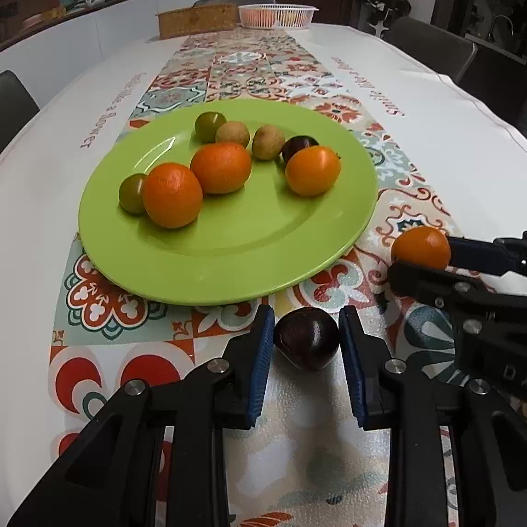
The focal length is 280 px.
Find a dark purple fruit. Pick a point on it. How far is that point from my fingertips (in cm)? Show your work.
Where the fingertips would meet: at (305, 315), depth ≈ 13.1 cm
Dark purple fruit: at (308, 335), depth ≈ 11.0 cm
Forward = object depth - fingertip depth = 11.0 - 13.1 = -2.1 cm
Right of the fingertips ≈ 0.1 cm
Down from the fingertips ≈ 0.3 cm
Distance = √(forward² + right² + down²) = √((-2.1)² + 0.1² + 0.3²) = 2.1 cm
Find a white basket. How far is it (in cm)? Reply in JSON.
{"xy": [254, 15], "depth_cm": 65.9}
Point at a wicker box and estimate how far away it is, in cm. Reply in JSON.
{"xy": [216, 17], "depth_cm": 64.8}
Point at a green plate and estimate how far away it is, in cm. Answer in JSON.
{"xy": [254, 241], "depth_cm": 16.5}
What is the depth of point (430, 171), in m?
0.24
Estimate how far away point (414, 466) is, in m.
0.04
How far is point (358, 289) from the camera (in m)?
0.16
